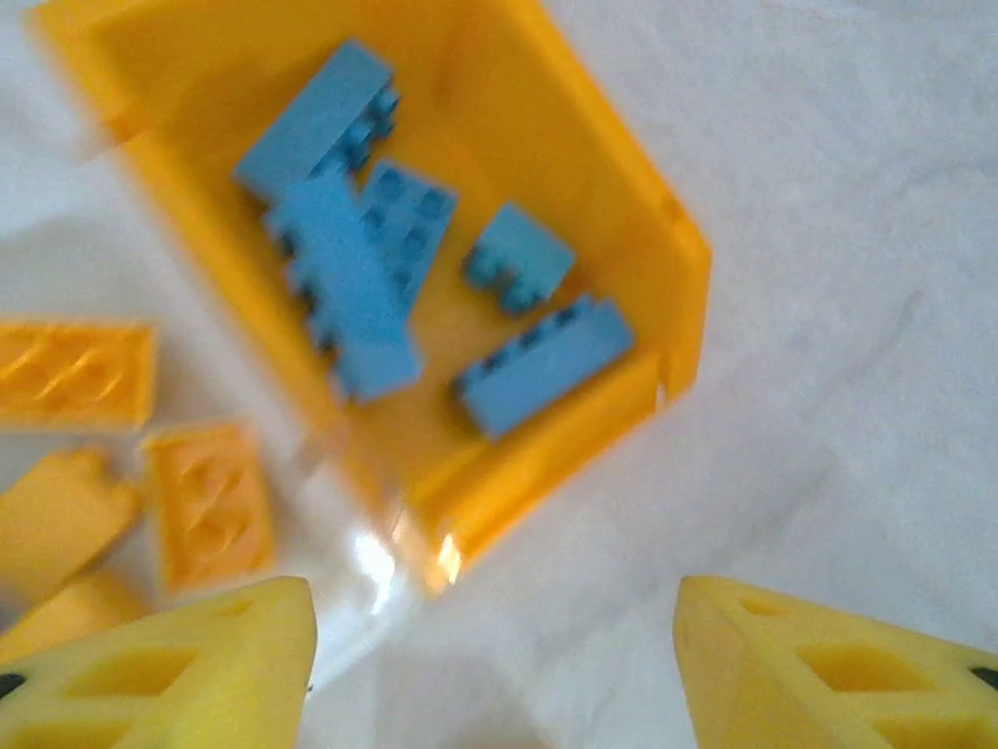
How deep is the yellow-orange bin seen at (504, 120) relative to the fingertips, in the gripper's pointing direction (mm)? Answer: 152 mm.
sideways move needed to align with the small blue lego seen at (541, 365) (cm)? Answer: Right: 1.7 cm.
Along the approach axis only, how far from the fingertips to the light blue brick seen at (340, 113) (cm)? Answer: 14.8 cm.
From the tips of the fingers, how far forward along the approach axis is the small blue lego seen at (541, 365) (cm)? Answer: 11.8 cm.
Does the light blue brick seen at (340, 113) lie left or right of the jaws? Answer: Left.
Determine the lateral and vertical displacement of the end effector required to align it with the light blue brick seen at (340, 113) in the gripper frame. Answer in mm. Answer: Left: 49 mm; up: 62 mm.
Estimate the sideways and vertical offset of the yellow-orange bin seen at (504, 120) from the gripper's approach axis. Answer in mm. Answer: Right: 4 mm; up: 60 mm.
